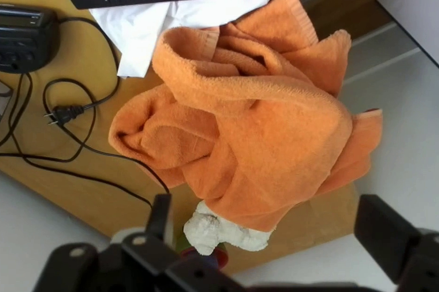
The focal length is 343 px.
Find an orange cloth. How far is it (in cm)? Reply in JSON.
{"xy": [270, 136], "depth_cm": 41.7}
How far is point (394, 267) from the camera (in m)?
0.13
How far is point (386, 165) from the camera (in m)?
0.91
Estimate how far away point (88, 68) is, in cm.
42.7
